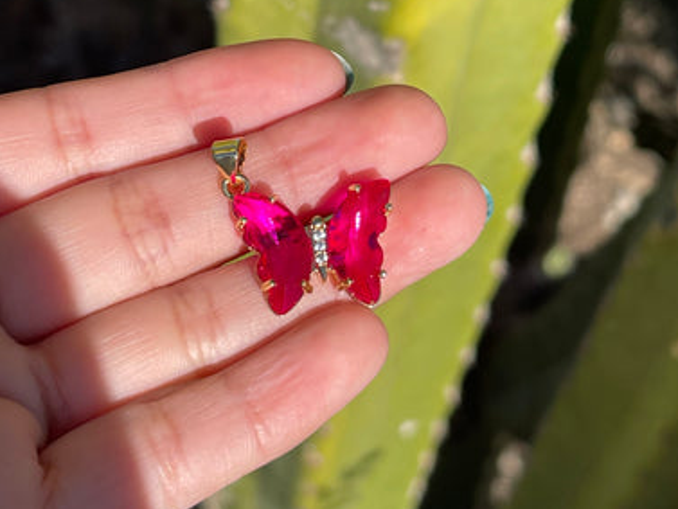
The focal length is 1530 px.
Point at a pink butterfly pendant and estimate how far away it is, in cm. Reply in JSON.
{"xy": [315, 241], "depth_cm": 23.0}
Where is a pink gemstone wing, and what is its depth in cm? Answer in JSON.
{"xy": [276, 247], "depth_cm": 22.5}
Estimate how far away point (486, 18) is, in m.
0.234
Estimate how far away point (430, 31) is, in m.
0.228
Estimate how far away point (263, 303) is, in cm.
22.4
